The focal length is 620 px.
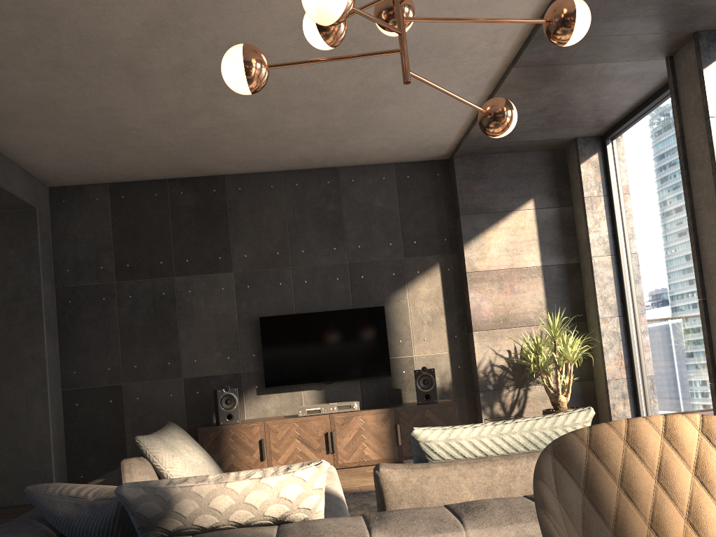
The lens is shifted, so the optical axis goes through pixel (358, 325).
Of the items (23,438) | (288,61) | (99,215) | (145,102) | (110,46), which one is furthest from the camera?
(99,215)

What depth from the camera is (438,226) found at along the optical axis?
6.47 meters

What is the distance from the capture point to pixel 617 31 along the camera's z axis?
4.11 meters

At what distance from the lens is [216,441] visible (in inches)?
221

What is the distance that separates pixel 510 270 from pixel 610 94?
187 centimetres

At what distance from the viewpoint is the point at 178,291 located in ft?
20.4

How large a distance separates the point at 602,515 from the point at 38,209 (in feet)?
20.3

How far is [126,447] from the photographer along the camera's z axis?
605 centimetres

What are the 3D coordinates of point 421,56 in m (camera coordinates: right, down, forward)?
(0.44, -1.86, 4.29)

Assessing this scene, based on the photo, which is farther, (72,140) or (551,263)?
(551,263)

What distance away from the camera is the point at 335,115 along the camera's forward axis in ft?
16.8

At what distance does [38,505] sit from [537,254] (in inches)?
214

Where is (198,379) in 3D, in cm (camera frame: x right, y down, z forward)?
(-159, 54, 616)

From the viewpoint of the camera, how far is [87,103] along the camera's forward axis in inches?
177

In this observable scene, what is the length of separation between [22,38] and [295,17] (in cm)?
160

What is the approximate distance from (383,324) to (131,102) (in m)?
3.05

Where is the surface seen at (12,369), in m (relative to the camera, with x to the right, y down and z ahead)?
(-3.21, 0.41, 5.74)

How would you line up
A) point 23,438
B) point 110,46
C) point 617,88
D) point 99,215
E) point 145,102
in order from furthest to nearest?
1. point 99,215
2. point 23,438
3. point 617,88
4. point 145,102
5. point 110,46

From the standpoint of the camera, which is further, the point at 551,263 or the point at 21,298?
the point at 551,263

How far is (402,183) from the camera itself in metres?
6.47

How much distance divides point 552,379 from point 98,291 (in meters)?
4.52

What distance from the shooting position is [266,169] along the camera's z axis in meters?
6.31

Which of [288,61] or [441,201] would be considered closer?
[288,61]
